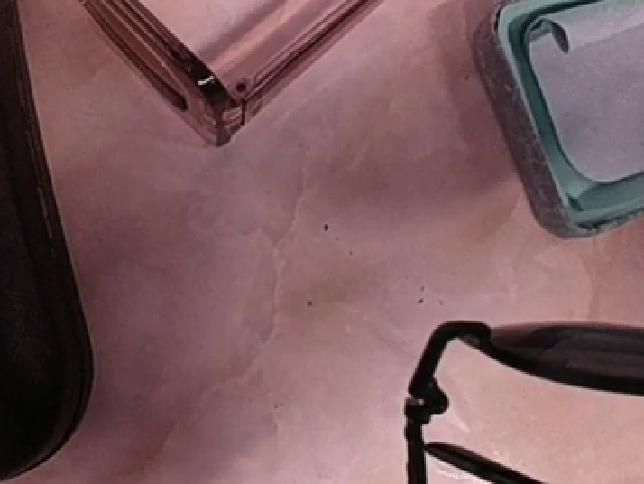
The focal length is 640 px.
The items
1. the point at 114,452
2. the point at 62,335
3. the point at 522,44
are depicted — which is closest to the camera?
the point at 62,335

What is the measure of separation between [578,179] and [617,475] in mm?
87

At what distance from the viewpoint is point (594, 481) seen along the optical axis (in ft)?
0.530

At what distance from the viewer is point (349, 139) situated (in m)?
0.161

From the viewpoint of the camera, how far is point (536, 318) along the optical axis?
6.45 inches

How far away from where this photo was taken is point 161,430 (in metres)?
0.146

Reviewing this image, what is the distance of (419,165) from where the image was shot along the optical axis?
6.44 inches

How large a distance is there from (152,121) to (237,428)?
7.8 centimetres

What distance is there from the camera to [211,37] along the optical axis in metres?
0.159

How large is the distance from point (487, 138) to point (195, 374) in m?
0.098

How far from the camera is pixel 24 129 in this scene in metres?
0.125

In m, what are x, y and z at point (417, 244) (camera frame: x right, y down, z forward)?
(0.024, 0.001, 0.161)

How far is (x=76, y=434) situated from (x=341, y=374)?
6.7cm

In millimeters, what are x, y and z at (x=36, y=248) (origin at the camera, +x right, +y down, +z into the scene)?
(-57, 0, 119)

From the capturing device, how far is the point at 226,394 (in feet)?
0.491

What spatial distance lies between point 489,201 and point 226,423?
0.089 m

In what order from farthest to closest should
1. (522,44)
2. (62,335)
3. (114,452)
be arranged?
(522,44), (114,452), (62,335)

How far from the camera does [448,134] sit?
16.6cm

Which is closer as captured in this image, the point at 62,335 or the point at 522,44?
the point at 62,335

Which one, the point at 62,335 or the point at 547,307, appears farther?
the point at 547,307

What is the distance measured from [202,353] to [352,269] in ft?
0.137

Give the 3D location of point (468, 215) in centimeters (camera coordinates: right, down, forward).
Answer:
(3.8, -0.7, 16.4)

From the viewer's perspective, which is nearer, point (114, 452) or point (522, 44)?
point (114, 452)
